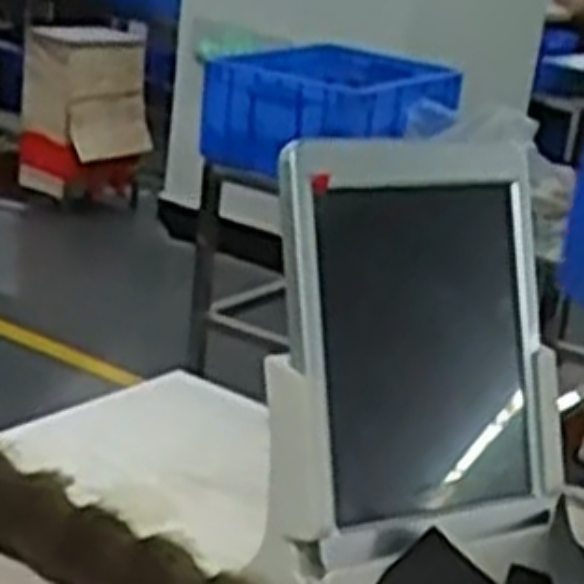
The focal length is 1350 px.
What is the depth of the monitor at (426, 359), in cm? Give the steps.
Edge pixels: (400, 141), (431, 511)
Real size ≈ 18.3 cm
Size in pixels = √((431 − 400)² + (511 − 141)²) = 371 px
Distance = focal length × real size ÷ size in pixels = 1350 × 18.3 ÷ 371 = 66.6 cm
